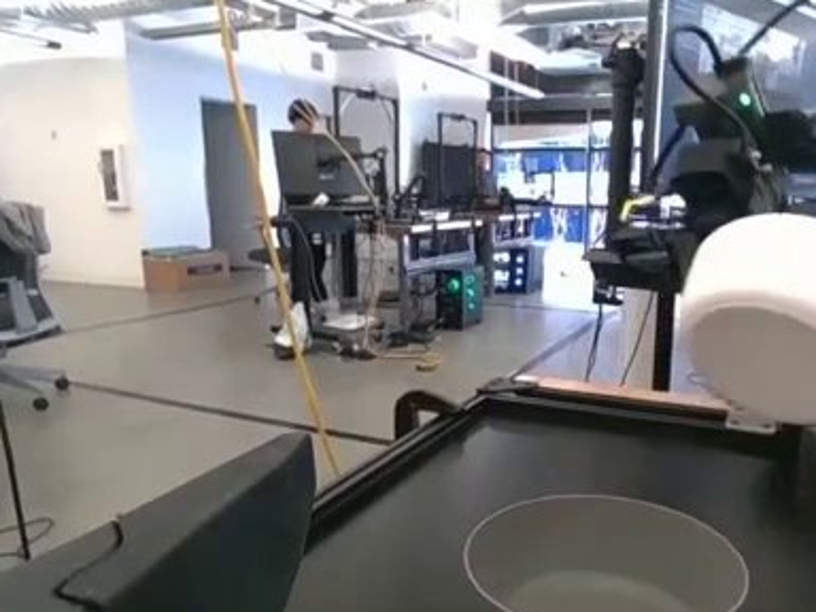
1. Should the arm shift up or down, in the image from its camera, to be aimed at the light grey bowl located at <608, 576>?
down
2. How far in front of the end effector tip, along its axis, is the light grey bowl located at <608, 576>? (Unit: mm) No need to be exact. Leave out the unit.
281
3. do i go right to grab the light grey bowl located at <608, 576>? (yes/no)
yes
